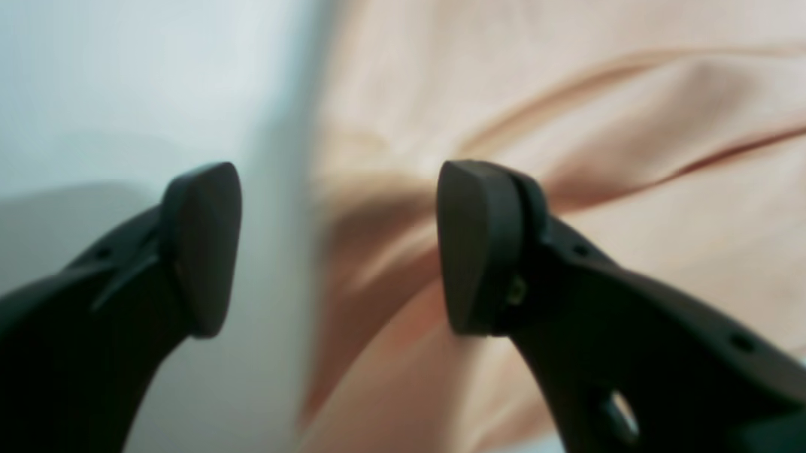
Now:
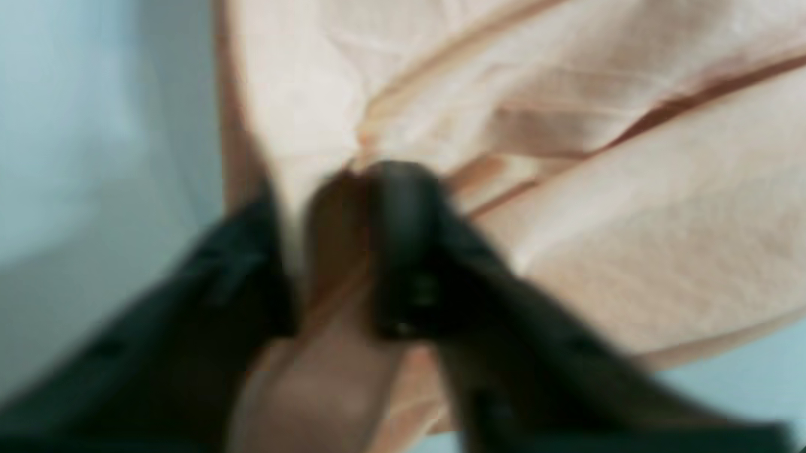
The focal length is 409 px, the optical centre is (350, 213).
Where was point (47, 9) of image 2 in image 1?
[196, 84]
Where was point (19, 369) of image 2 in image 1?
hidden
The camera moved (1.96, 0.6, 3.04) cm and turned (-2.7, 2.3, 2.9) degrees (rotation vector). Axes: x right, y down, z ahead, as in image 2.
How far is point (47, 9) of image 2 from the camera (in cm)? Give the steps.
Same point in image 1: (196, 84)
Lens distortion: small
Without the rotation = (196, 84) rotated by (2.7, -2.3, -2.9) degrees = (167, 69)
Parallax in x = 167 - 47 = 120 px
Pixels from centre = 167 - 350 = -183 px
Depth = (focal length * move right - pixels from centre * move ahead) / parallax = (409 * 1.96 - (-183) * 3.04) / 120 = (801.64 - (-556.32)) / 120 = 1357.96 / 120 = 11.3 cm
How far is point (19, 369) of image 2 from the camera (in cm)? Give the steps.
Same point in image 1: hidden, so can't triangulate
Depth ~ 12.3 cm
